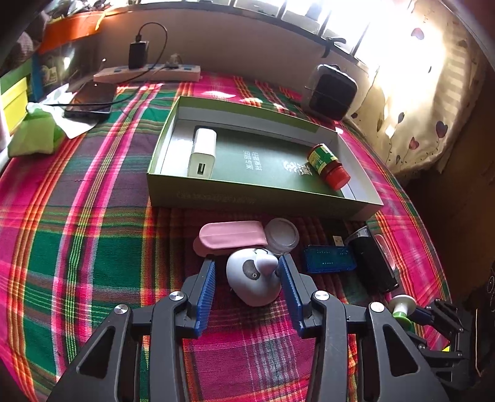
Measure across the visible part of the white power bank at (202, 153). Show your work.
True size ≈ 1.9 cm
Endpoints: (191, 151), (215, 156)
Size in pixels = √((215 − 191)² + (156 − 151)²) = 25 px
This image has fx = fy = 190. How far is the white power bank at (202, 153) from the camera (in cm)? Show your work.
Distance from the camera = focal length × true size / size in pixels = 190 × 1.9 / 25 = 14.4 cm
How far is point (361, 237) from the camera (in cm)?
15.5
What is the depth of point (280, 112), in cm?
33.8
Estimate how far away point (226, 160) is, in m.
0.194
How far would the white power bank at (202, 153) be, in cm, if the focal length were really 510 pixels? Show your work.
Distance from the camera = focal length × true size / size in pixels = 510 × 1.9 / 25 = 38.8 cm
